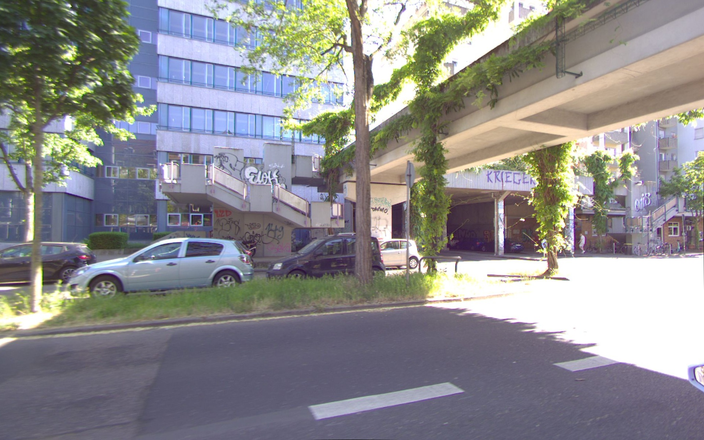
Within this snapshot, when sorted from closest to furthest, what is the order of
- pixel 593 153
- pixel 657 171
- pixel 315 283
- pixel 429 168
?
pixel 315 283, pixel 429 168, pixel 593 153, pixel 657 171

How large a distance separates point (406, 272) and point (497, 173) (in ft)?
68.9

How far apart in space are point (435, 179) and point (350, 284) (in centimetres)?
558

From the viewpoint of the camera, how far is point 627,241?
30487 mm

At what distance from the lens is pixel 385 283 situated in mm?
8495

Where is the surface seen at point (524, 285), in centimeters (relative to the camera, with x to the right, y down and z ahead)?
(473, 167, 1005)

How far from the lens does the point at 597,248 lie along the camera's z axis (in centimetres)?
3178

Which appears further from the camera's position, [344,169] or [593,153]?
[593,153]

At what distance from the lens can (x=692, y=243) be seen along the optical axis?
117 ft

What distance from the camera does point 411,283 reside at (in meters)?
8.60

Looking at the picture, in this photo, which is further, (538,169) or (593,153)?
(593,153)

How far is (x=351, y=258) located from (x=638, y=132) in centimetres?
5482

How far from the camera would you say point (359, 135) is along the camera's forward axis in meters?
8.55

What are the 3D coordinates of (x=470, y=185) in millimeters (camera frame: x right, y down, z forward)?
(8564, -2633, 26559)

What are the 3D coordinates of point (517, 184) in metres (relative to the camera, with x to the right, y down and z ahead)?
(12.48, -2.82, 27.76)

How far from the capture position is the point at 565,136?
1256cm

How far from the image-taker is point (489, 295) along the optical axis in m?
8.85

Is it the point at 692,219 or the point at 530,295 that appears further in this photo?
the point at 692,219

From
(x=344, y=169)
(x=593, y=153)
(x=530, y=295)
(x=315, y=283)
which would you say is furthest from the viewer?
(x=593, y=153)

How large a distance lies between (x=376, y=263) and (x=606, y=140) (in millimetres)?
46306

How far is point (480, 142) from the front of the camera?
50.9 feet

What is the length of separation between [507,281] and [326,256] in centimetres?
529

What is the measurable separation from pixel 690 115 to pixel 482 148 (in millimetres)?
6992
